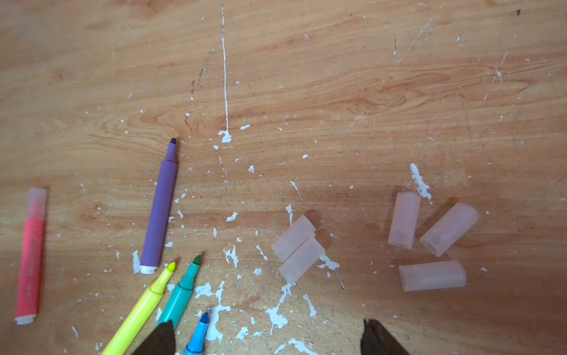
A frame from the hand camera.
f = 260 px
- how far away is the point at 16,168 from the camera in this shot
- 12.6 in
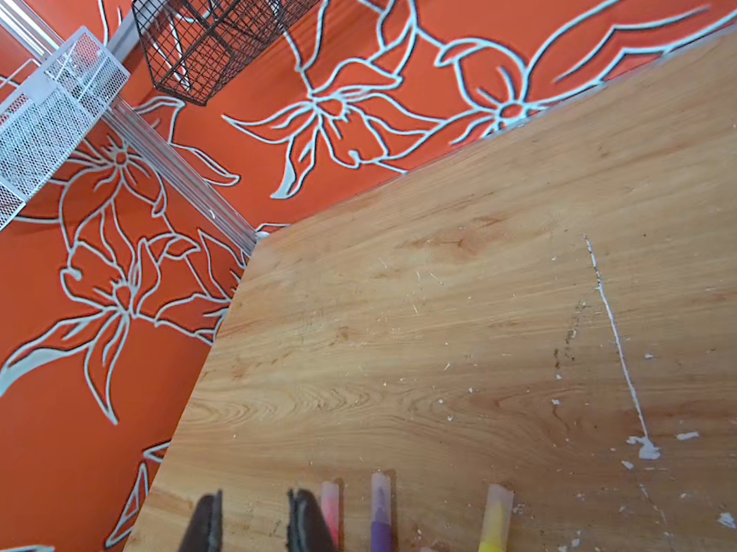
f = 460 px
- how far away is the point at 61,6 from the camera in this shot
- 22.7 in
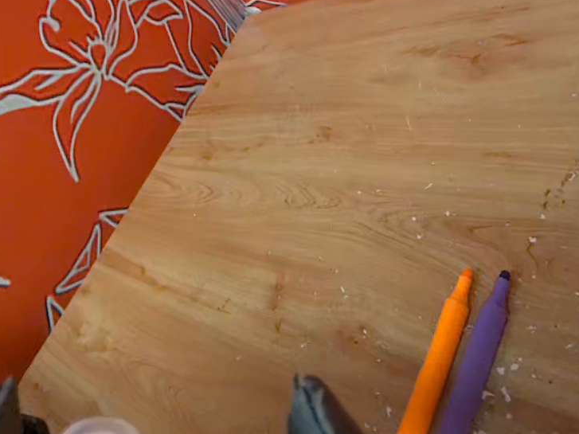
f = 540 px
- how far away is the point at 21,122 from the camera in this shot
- 26.5 in
